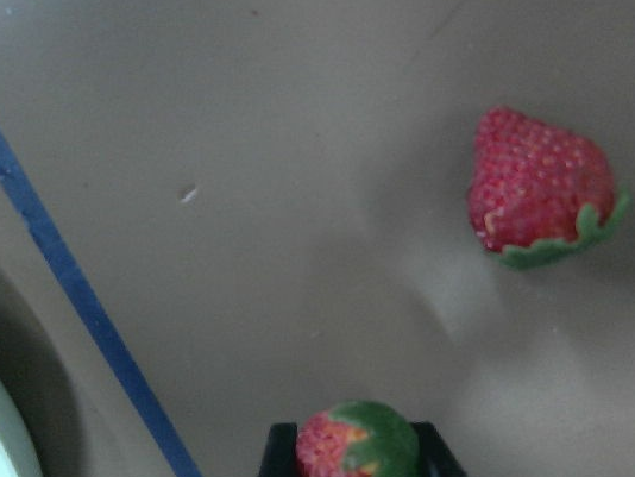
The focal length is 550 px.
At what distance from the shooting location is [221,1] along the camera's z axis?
136mm

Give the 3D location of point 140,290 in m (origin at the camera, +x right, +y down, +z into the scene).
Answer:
(-0.054, 0.016, 0.168)

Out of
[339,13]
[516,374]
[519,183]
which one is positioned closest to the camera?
[519,183]

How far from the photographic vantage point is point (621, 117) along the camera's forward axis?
0.127 m

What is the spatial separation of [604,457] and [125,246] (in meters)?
0.152

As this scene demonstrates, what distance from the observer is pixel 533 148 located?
11.4 centimetres

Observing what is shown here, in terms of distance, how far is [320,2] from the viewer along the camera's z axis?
0.433ft

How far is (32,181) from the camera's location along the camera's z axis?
0.163 meters

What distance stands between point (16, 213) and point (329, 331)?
0.335 ft

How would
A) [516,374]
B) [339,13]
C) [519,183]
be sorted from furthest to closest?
[516,374]
[339,13]
[519,183]

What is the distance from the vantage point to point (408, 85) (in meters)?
0.134

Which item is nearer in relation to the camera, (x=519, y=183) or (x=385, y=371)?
(x=519, y=183)

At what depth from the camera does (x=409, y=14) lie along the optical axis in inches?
5.08

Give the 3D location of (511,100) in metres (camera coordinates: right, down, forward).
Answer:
(0.046, -0.032, 0.131)

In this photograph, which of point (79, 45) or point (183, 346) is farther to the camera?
point (183, 346)

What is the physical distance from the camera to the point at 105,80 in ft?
0.488

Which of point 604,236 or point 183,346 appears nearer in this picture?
point 604,236

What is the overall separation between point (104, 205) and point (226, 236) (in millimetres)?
38

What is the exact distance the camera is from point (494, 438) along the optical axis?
0.161 metres

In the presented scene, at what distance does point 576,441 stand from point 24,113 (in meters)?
0.182

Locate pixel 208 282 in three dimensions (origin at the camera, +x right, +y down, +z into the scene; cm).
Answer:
(-3.2, 1.3, 16.3)

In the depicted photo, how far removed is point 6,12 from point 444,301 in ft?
0.462

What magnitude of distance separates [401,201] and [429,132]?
19mm
